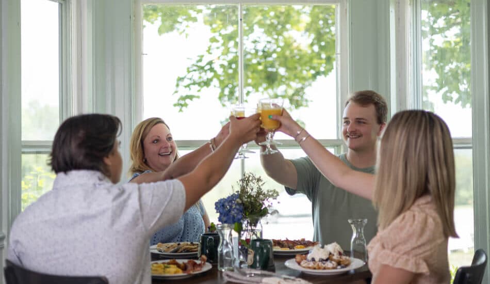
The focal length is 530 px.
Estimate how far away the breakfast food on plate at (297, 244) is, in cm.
244.5
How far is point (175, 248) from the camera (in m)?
2.445
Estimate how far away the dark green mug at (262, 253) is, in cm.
203.9
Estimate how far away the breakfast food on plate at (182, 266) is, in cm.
197.9
